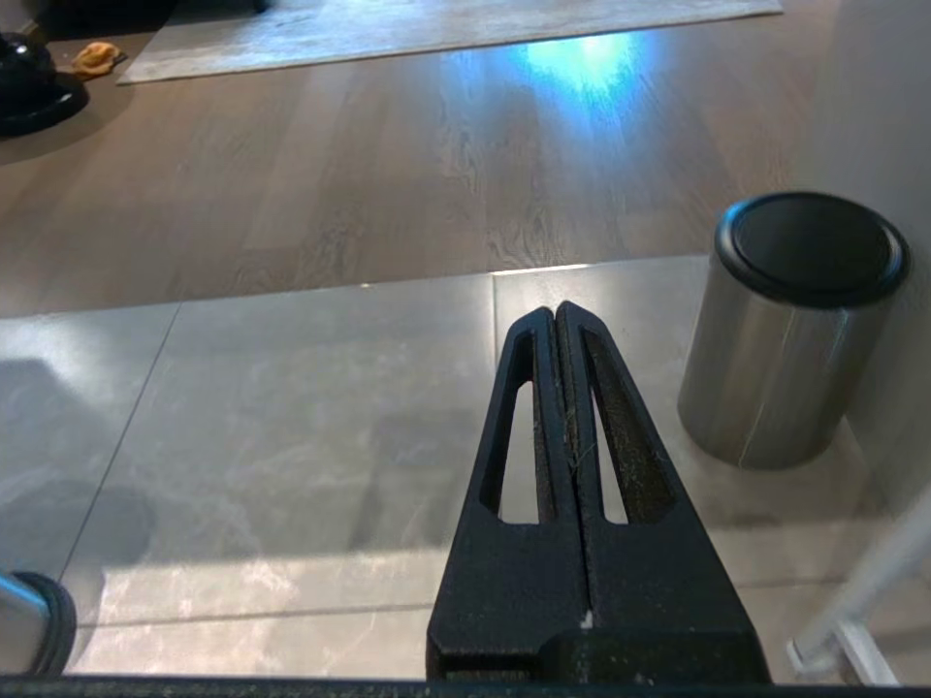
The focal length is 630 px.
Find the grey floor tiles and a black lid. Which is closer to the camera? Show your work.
Grey floor tiles: at (291, 406), depth ≈ 96.7 cm
Black lid: at (812, 248), depth ≈ 67.9 cm
Comparison: 67.9 < 96.7
Answer: black lid
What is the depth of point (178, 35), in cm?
201.4
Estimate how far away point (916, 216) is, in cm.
68.3
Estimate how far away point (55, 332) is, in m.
1.119
